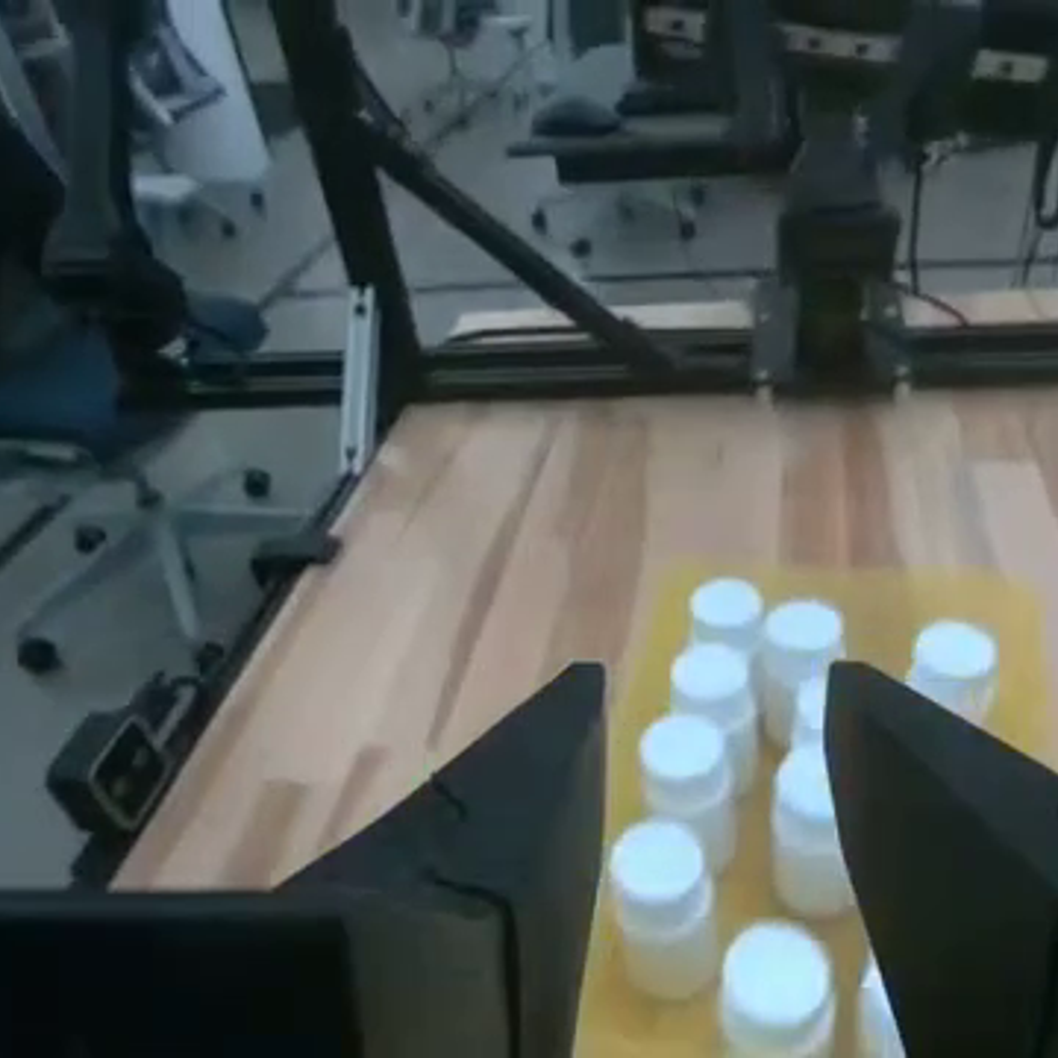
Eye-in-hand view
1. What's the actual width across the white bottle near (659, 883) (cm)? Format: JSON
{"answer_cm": 3.8}
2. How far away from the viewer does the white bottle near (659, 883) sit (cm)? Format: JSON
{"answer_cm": 35.3}
